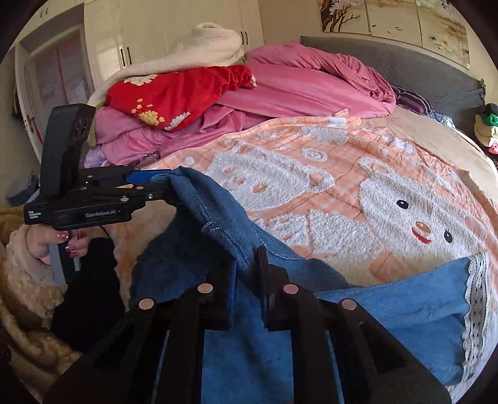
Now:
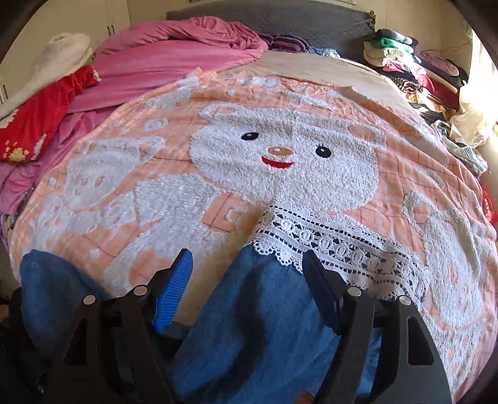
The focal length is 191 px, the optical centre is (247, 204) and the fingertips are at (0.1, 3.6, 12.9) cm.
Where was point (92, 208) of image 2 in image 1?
[251, 212]
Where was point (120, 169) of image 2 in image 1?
[287, 187]
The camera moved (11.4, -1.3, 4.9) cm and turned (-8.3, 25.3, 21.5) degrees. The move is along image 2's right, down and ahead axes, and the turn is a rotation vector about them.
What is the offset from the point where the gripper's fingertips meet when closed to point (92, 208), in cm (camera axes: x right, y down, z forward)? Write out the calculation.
Match in image 1: (251, 212)
Lens distortion: too large to triangulate
Depth ~ 21.8 cm
Right of the camera ~ -23.2 cm
Down from the camera ~ 0.6 cm
From the fingertips = (right, down, depth) - fingertips = (-23.2, 0.6, 21.8) - (0.1, 3.6, 12.9) = (-23.3, -3.0, 8.9) cm
Between the fingers? no
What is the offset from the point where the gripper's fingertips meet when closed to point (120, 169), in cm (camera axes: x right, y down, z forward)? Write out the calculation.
Match in image 1: (287, 187)
Lens distortion: too large to triangulate
Depth ~ 25.8 cm
Right of the camera ~ -20.5 cm
Down from the camera ~ -5.7 cm
From the fingertips = (right, down, depth) - fingertips = (-20.5, -5.7, 25.8) - (0.1, 3.6, 12.9) = (-20.6, -9.3, 12.9) cm
Between the fingers? no
